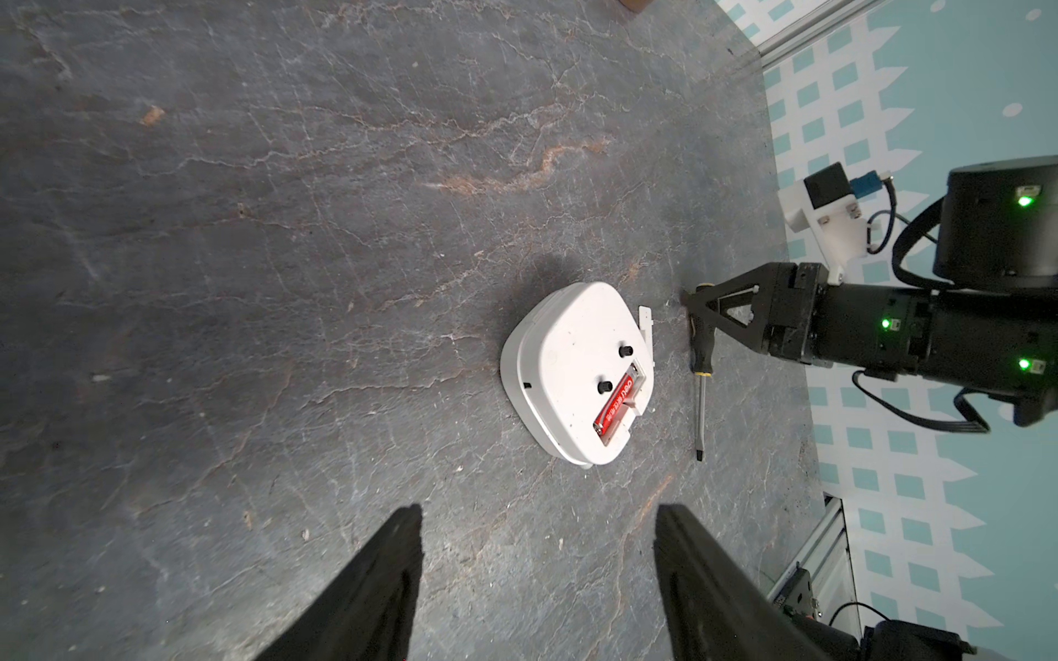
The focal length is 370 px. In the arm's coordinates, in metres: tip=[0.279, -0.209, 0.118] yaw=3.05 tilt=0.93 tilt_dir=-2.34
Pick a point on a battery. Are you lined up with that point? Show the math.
Battery: at (617, 401)
Spot straight below the gripper: (392, 473)
Offset right in the picture ≈ 0.122 m
Offset up in the picture ≈ 0.031 m
Picture right, in the arm's axes = (cos(yaw), sin(yaw)) = (cos(3.05), sin(3.05)) = (-0.996, 0.091)
Picture up, in the arm's axes = (-sin(yaw), cos(yaw)) = (-0.091, -0.996)
Move = offset right × picture right + offset up × picture up = 0.122 × (-0.996, 0.091) + 0.031 × (-0.091, -0.996) = (-0.124, -0.020) m
Goal = tip + move = (0.279, -0.209) + (-0.124, -0.020) = (0.155, -0.229) m
Length of the move = √((-0.124)² + (-0.020)²) = 0.126 m
Lined up (within 0.02 m)? 0.126 ≥ 0.02, so no
